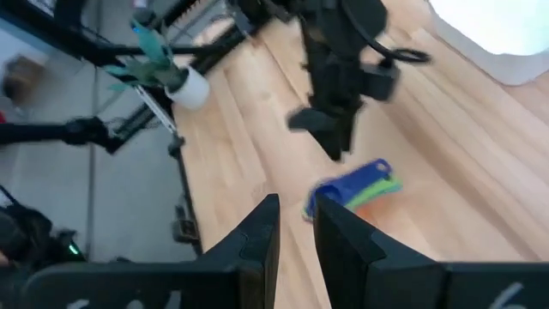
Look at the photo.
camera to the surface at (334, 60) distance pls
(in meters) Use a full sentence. The range from the camera to the surface at (334, 60) is 0.324 meters.
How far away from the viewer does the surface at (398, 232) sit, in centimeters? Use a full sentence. In camera coordinates, the surface at (398, 232) has a depth of 40.3 centimeters.
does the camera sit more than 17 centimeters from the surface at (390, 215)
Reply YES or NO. YES
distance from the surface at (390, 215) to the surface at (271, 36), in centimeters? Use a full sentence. A straight line from the surface at (390, 215) to the surface at (271, 36) would be 52.0 centimeters long.
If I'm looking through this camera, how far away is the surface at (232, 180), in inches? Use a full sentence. Looking through the camera, the surface at (232, 180) is about 23.7 inches away.
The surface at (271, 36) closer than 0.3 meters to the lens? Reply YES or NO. NO
